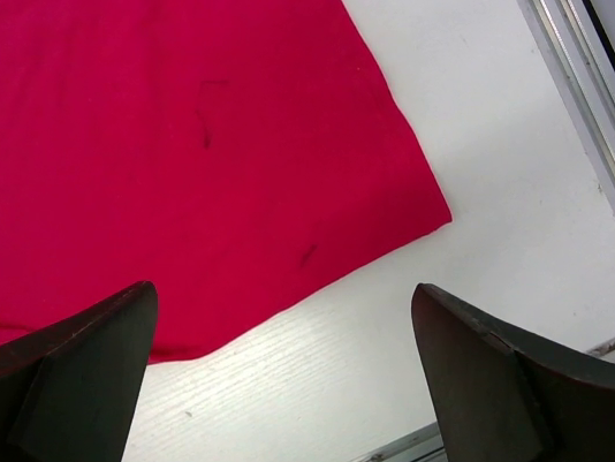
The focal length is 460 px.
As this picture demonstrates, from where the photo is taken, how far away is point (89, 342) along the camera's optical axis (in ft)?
0.32

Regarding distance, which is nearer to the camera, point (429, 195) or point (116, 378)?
point (116, 378)

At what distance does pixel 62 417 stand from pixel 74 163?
29.9cm

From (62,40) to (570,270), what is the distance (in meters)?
0.43

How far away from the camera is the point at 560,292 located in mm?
360

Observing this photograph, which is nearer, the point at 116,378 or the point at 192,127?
the point at 116,378

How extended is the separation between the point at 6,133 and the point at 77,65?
0.253 ft

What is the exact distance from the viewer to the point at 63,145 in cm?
33.9

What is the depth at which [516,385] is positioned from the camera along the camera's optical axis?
8.2cm

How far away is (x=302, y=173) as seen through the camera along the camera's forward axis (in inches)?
13.60

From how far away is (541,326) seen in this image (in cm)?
36.1

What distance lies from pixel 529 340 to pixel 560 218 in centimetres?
30.3

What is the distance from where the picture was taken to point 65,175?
1.117 ft

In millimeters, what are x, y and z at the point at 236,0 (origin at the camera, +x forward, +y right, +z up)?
(335, -53, 173)

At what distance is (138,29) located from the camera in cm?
33.4

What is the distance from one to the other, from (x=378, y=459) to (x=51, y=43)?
41.8cm

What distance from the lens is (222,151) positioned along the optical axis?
34.3 centimetres

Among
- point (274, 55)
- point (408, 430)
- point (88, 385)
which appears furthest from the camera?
point (408, 430)

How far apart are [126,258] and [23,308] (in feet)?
0.30

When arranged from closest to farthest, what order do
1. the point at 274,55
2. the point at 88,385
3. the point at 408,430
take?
the point at 88,385 → the point at 274,55 → the point at 408,430

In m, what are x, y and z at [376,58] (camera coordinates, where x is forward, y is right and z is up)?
(0.343, 0.051, 0.130)

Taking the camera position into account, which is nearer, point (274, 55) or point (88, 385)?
point (88, 385)

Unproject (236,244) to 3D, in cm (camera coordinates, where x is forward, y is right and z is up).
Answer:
(34.8, -5.5, -1.1)
